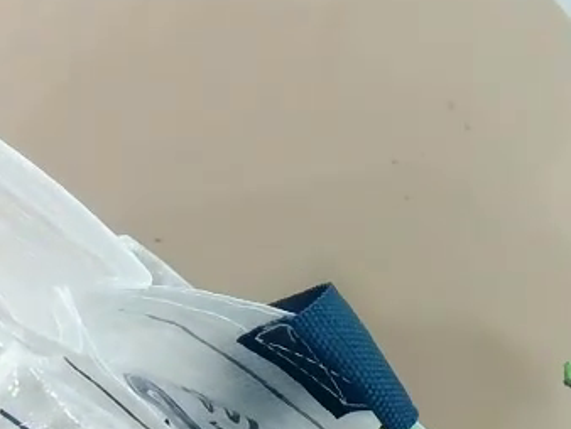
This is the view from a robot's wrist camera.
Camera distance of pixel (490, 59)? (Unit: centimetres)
52.2 centimetres
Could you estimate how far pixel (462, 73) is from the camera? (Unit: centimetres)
50.3 centimetres
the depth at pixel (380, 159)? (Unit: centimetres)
44.9 centimetres
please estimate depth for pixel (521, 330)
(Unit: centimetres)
47.9 centimetres
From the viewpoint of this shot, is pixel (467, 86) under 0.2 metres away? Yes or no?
No
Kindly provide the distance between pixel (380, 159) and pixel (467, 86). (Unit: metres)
0.121 metres
